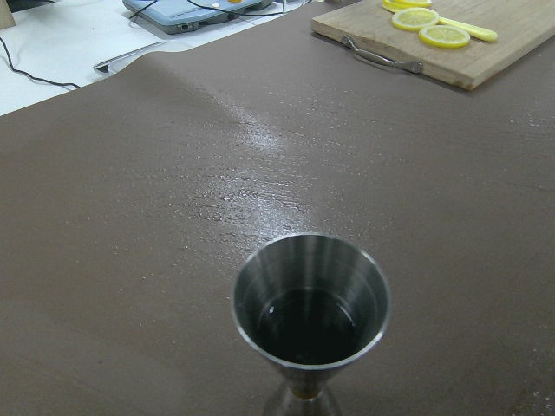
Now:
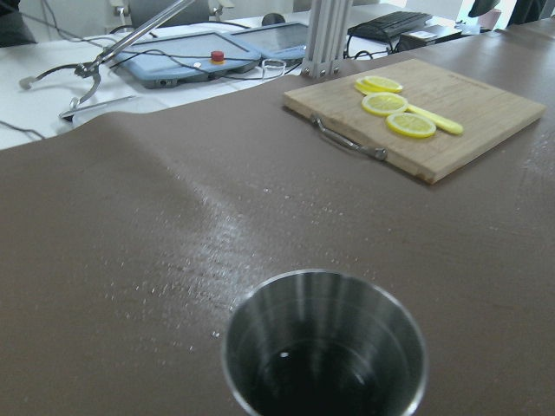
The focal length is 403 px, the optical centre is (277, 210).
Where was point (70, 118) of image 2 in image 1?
[105, 68]
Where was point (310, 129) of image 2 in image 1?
[343, 51]
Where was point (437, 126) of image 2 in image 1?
[471, 35]
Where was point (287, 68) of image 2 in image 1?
[306, 0]
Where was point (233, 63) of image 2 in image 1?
[251, 0]
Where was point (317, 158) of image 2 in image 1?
[354, 76]
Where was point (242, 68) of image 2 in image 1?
[260, 5]
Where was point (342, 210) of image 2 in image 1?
[384, 120]
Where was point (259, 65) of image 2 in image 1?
[276, 0]
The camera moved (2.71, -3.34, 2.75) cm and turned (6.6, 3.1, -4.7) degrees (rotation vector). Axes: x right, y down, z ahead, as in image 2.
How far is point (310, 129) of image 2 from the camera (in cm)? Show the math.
Match in image 1: (343, 51)
Lens distortion: small
Corrected for the turn = (343, 51) rotated by (-6.6, -3.1, 4.7) degrees = (329, 108)
Parallax in y = 108 - 129 = -21 px
Pixels from centre = 108 - 210 = -102 px
Depth = (focal length * move down - pixels from centre * move ahead) / parallax = (403 * (-3.34) - (-102) * 2.75) / (-21) = (-1346.02 - (-280.5)) / (-21) = -1065.52 / (-21) = 50.7 cm
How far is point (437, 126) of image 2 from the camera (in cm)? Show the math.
Match in image 1: (471, 35)
Lens distortion: small
Corrected for the turn = (471, 35) rotated by (-6.6, -3.1, 4.7) degrees = (449, 105)
Parallax in y = 105 - 126 = -21 px
Pixels from centre = 105 - 210 = -105 px
Depth = (focal length * move down - pixels from centre * move ahead) / parallax = (403 * (-3.34) - (-105) * 2.75) / (-21) = (-1346.02 - (-288.75)) / (-21) = -1057.27 / (-21) = 50.3 cm
